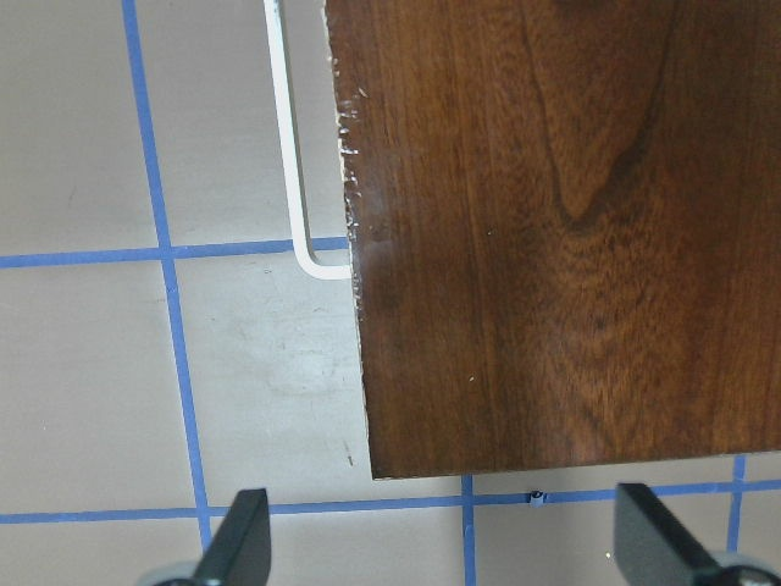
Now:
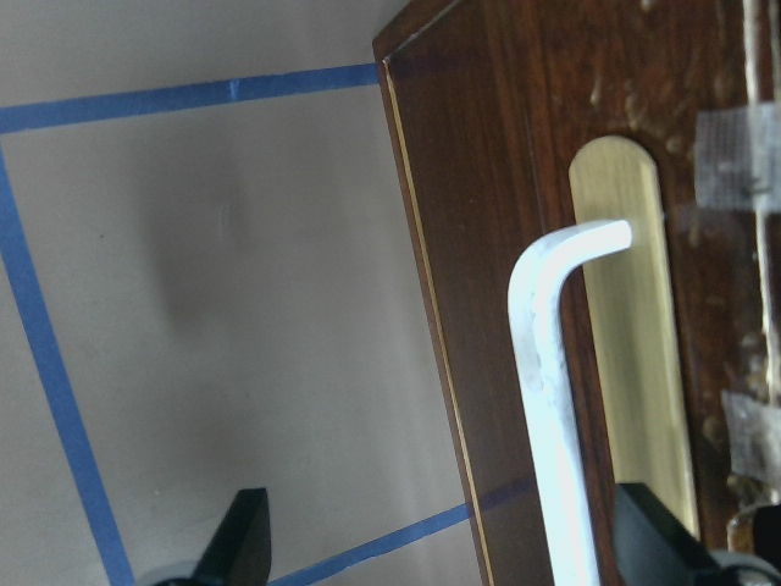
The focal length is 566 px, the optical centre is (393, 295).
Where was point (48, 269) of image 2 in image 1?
[143, 18]
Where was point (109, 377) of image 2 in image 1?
[166, 88]
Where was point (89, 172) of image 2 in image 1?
out of view
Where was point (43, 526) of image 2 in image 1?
[124, 166]
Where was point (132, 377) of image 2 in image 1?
[178, 91]
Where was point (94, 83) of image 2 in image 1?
out of view
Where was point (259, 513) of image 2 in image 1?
on the gripper
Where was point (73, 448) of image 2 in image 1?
[144, 125]
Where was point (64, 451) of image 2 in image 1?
[139, 125]
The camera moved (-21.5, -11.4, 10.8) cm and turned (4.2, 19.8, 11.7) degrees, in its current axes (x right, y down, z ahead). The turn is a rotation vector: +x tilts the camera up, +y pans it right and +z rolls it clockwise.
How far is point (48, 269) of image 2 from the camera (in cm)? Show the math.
In image 1: (143, 18)
Lens distortion: small
With the camera's turn undone = (143, 18) rotated by (-4.2, -19.8, -11.7) degrees = (-197, 91)
Parallax in x = -197 - 48 = -245 px
Pixels from centre = -197 - 393 = -590 px
Depth = (focal length * move right - pixels from centre * move ahead) / parallax = (566 * (-21.5) - (-590) * 10.8) / (-245) = (-12169 - (-6372)) / (-245) = -5797 / (-245) = 23.7 cm
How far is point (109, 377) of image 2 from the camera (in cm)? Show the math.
In image 1: (166, 88)
Lens distortion: small
With the camera's turn undone = (166, 88) rotated by (-4.2, -19.8, -11.7) degrees = (-146, 172)
Parallax in x = -146 - 109 = -255 px
Pixels from centre = -146 - 393 = -539 px
Depth = (focal length * move right - pixels from centre * move ahead) / parallax = (566 * (-21.5) - (-539) * 10.8) / (-255) = (-12169 - (-5821.2)) / (-255) = -6347.8 / (-255) = 24.9 cm
